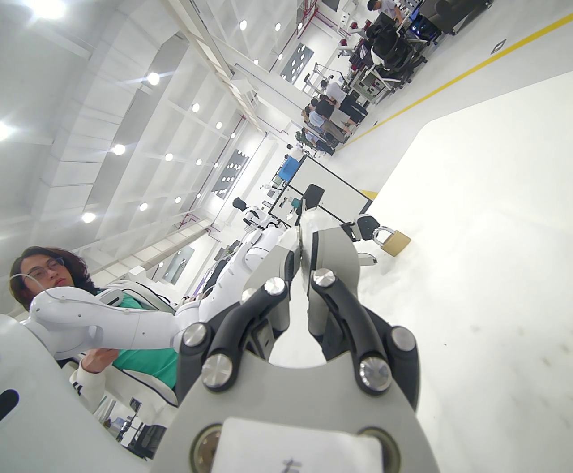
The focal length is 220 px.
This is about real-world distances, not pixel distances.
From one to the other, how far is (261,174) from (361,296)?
5515 millimetres

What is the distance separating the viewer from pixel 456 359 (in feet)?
0.67

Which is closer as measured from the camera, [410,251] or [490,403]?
[490,403]

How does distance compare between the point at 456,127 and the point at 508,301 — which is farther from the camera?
the point at 456,127

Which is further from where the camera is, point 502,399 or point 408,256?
point 408,256

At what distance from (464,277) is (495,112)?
308 millimetres

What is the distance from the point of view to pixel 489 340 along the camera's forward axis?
0.19 metres

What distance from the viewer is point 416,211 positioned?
406 mm

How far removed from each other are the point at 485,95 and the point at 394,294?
2010mm

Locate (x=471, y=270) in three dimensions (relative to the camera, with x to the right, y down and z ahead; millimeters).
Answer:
(214, 54, 243)

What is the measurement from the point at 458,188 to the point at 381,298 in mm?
216

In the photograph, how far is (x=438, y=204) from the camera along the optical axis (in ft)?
1.18

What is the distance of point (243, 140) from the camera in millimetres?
5648

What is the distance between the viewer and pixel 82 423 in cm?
27.6

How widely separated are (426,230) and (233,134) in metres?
6.01

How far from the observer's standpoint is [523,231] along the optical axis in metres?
0.21

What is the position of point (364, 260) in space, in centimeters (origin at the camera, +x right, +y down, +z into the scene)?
(14.2, 6.7, 40.2)

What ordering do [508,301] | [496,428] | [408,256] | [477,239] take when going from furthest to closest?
[408,256], [477,239], [508,301], [496,428]

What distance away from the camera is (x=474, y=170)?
322 mm

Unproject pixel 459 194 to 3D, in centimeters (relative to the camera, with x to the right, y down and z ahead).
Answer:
(26.6, -4.8, 32.6)

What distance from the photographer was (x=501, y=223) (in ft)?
0.79

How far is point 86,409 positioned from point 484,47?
11.117 feet

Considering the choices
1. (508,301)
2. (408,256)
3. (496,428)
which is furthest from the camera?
(408,256)
